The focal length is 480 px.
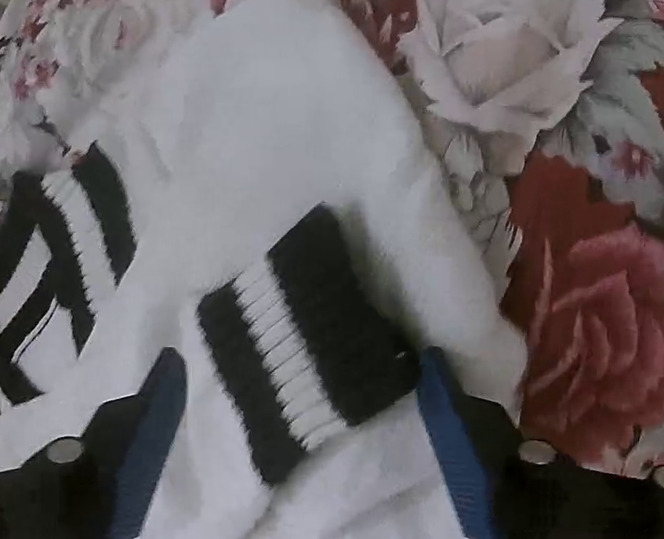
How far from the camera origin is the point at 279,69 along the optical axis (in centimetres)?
15.4

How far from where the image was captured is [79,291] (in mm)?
213

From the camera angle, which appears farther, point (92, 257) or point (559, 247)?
point (92, 257)

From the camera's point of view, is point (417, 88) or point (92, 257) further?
point (92, 257)

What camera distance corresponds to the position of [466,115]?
0.406 ft

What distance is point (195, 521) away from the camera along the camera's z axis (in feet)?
0.533

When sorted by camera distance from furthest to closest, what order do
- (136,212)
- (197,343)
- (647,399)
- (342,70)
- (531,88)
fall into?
(136,212) → (197,343) → (342,70) → (531,88) → (647,399)

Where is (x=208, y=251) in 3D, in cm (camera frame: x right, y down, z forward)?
(-4.4, -0.6, 16.8)

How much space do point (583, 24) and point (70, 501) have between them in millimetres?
160

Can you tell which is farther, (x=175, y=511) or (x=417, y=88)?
(x=175, y=511)

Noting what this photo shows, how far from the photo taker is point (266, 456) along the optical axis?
0.471 feet

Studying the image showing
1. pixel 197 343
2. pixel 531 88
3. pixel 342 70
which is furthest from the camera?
pixel 197 343

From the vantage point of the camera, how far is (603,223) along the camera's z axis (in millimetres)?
107

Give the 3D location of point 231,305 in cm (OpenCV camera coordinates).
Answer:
(-3.3, 1.2, 15.6)

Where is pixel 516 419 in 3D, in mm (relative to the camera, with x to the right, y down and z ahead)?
(48, 40, 115)

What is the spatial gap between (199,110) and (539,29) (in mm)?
127

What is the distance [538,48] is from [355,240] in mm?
76

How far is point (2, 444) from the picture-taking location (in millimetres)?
233

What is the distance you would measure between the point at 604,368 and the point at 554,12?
96 millimetres

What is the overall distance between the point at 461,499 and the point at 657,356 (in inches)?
2.31

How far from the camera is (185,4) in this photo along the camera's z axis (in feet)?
0.591

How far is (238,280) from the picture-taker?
0.157 m

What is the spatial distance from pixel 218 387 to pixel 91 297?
0.310 feet
